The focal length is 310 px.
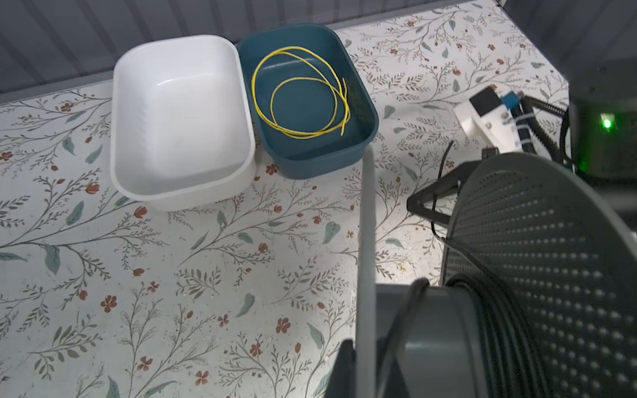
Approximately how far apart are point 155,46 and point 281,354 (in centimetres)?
43.4

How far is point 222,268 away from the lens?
0.420 m

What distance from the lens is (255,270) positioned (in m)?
0.417

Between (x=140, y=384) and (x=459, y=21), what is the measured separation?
0.769 meters

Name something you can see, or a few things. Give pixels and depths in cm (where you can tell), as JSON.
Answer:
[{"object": "yellow wire coil", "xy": [298, 135]}, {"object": "teal tub", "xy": [366, 124], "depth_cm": 46.9}, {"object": "black cable", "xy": [512, 358]}]

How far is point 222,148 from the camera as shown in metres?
0.486

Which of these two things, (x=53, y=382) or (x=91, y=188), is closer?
(x=53, y=382)

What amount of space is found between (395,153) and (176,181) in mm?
320

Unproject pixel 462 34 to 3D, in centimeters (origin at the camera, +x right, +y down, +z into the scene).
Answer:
(30.5, -32.3, 60.6)

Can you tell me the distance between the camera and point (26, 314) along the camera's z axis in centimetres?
40.4

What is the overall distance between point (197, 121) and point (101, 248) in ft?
0.650

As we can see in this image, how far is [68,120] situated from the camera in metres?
0.511

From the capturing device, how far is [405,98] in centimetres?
53.4

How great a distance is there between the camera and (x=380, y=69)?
563 millimetres

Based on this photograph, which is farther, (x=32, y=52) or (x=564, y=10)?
(x=564, y=10)

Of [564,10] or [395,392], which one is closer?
[395,392]

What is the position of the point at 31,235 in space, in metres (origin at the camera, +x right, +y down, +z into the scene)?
(-0.341, 0.038, 0.441)

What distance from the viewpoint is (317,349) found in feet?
1.244
